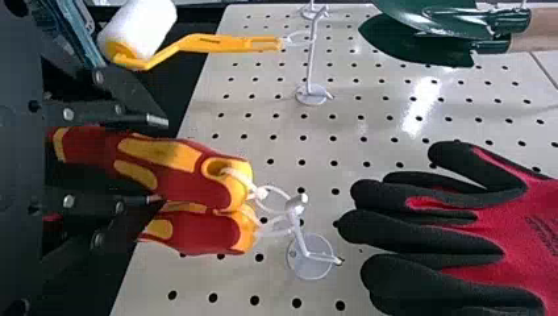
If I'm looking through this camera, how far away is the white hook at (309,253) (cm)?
20.7 centimetres
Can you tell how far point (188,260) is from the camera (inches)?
8.4 inches
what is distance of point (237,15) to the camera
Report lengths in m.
0.429 metres
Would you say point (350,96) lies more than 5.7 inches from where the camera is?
yes
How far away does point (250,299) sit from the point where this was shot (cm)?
19.6 centimetres
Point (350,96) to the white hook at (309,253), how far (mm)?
179 millimetres
